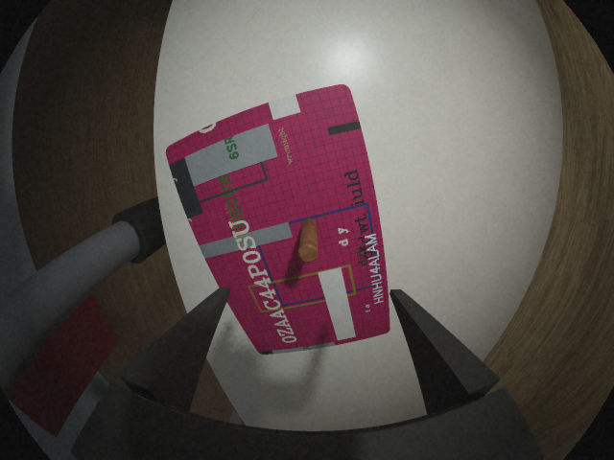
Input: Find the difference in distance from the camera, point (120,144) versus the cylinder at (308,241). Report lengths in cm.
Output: Approximately 67.5 centimeters
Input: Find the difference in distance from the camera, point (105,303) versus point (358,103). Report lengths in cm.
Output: Approximately 113.7 centimeters
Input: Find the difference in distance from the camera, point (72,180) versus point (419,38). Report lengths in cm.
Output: Approximately 75.8 centimeters
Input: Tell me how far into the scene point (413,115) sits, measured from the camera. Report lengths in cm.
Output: Approximately 21.1 centimeters
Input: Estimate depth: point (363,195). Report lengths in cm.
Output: Approximately 24.8 centimeters
